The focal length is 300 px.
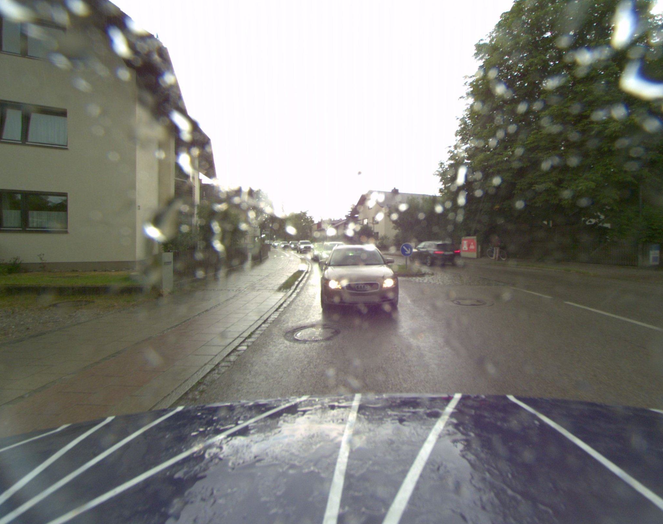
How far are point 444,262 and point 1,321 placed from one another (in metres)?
15.0

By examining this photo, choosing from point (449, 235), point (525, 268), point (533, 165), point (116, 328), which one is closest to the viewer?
point (116, 328)

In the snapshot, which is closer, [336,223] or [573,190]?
[573,190]

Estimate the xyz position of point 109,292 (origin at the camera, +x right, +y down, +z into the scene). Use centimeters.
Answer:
(-552, 73, 810)

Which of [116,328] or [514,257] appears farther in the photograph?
[514,257]

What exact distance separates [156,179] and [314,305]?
11.9m

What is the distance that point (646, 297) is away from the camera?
22.9ft

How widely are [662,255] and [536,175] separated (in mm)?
5837

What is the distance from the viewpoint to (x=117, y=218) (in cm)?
1166

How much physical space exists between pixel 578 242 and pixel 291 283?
46.6ft

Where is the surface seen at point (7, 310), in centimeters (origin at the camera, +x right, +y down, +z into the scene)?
(-687, 101, 714)

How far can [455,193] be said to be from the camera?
16.2 metres

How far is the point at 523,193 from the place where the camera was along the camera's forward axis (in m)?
15.7

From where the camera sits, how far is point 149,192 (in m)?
13.8

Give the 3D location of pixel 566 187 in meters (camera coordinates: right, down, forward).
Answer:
(10.46, -3.31, 11.99)

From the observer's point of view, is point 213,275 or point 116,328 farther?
point 213,275

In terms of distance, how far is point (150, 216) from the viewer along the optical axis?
14049 millimetres

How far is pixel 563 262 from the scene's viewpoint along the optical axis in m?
14.4

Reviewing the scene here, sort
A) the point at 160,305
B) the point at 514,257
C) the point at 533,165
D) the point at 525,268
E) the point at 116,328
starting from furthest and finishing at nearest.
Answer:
1. the point at 514,257
2. the point at 533,165
3. the point at 525,268
4. the point at 160,305
5. the point at 116,328

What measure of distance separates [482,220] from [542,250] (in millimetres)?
3773

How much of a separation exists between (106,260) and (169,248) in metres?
2.37

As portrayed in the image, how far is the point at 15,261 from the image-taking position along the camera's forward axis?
11.0 metres

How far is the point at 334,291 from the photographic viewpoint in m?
6.27
